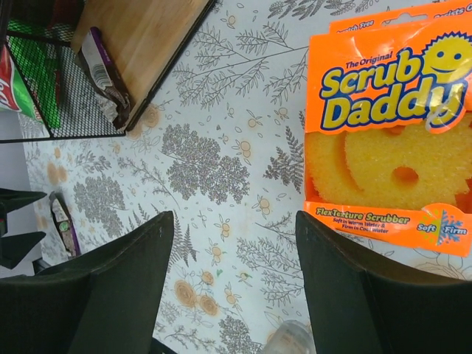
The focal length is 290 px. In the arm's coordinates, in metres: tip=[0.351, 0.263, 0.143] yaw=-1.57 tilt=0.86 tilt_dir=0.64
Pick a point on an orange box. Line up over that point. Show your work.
Orange box: pixel (395, 77)
Going straight down, the gripper lands at: (301, 185)
Gap right in the image ≈ 0.056 m
Gap up in the image ≈ 0.073 m
Image right, in the arm's axes = (cos(yaw), sin(yaw)) = (cos(-1.57), sin(-1.57)) = (0.001, -1.000)
Image up, in the arm's axes = (-sin(yaw), cos(yaw)) = (1.000, 0.001)
Move = gap right * image right + gap up * image up = 0.056 * (0.001, -1.000) + 0.073 * (1.000, 0.001) = (0.073, -0.056) m
Goal = tip + move = (0.351, 0.263) + (0.073, -0.056) = (0.424, 0.207) m
Distance to move = sqrt(0.073^2 + (-0.056)^2) = 0.092 m
Lined up before the move (within 0.02 m)? 0.092 >= 0.02, so no
